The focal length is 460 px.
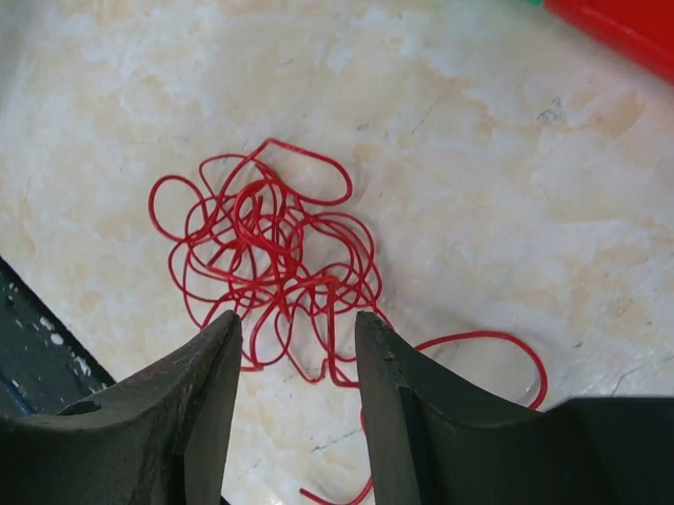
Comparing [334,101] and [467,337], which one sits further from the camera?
[334,101]

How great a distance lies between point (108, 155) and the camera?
30.2 centimetres

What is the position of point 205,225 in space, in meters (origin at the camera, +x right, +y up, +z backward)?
(-0.077, 0.016, -0.264)

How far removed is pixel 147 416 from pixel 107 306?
0.877 feet

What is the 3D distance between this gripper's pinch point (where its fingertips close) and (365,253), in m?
0.093

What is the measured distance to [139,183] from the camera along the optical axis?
11.49 inches

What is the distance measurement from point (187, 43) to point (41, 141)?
5.68 inches

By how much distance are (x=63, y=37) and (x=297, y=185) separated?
228 mm

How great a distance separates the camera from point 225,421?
0.113m

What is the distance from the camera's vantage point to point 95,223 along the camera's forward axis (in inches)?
12.00

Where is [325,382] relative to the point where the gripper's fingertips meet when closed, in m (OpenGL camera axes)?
(0.006, -0.048, -0.093)

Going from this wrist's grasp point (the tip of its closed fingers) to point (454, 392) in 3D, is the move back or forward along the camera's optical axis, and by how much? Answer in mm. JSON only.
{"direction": "back", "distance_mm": 67}

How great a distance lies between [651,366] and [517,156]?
0.104 metres

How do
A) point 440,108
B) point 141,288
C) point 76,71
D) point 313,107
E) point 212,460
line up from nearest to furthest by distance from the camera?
point 212,460, point 440,108, point 313,107, point 141,288, point 76,71

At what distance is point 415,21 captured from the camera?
0.756ft

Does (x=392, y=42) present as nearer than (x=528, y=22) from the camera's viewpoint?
No

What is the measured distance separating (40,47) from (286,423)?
0.329m

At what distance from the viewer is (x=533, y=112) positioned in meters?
0.210

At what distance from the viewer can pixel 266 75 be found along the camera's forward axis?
0.260 metres

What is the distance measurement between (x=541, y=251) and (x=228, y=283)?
0.166 m

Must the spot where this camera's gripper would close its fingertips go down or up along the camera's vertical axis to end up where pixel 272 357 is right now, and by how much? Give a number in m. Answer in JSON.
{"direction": "down", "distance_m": 0.037}

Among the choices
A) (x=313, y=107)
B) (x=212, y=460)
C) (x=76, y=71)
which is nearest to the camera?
(x=212, y=460)

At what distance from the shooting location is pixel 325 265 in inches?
9.56

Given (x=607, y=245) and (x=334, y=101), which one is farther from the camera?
(x=334, y=101)

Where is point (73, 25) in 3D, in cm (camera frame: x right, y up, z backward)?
(-19.2, 16.5, -31.8)

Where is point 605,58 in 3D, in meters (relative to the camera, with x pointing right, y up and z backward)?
(0.115, 0.083, -0.201)

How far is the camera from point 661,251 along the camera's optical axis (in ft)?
0.629
